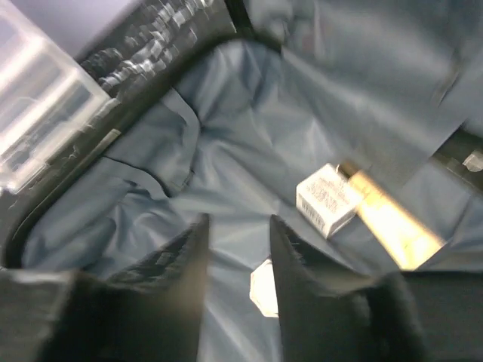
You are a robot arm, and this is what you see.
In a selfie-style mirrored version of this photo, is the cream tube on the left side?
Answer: Yes.
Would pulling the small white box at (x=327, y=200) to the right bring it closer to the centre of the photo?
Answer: No.
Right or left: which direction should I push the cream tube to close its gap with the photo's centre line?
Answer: Left.
